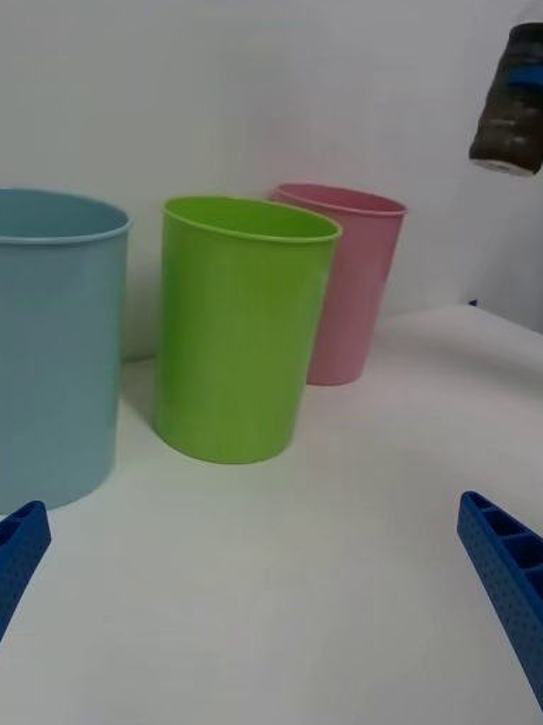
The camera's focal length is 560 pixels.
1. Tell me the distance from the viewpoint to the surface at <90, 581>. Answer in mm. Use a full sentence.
Measured from the camera, the surface at <90, 581> is 368 mm away.
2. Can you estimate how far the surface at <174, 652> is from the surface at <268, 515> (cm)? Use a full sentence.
In the real scene, the surface at <268, 515> and the surface at <174, 652> are separated by 13.9 cm, point to point.
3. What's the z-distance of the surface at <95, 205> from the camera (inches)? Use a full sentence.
Measured from the camera, the surface at <95, 205> is 16.9 in away.
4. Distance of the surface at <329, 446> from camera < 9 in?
No
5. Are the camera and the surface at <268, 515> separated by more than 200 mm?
Yes
